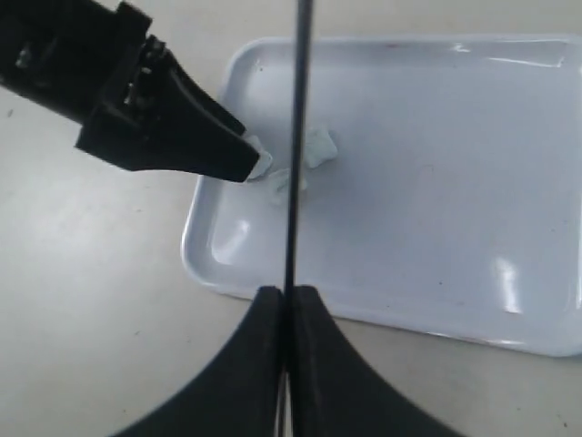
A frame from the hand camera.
Operator: Estimate the real-world distance between the spot at pixel (427,330) and the spot at pixel (99,351). Answer in cm. Roughly is fine. Say it as you would aloud.
Robot: Twenty-two centimetres.
Operator: Estimate the real-world distance between the spot at pixel (64,106) and the spot at pixel (366,308). Answer in cm. Roughly is fine. Say it as you would aloud.
Robot: Twenty centimetres.
Operator: Estimate the real-world distance between the spot at pixel (558,389) and the spot at pixel (382,382). Answer in cm. Roughly is fine. Say it as you would aloud.
Robot: Twenty-two centimetres.
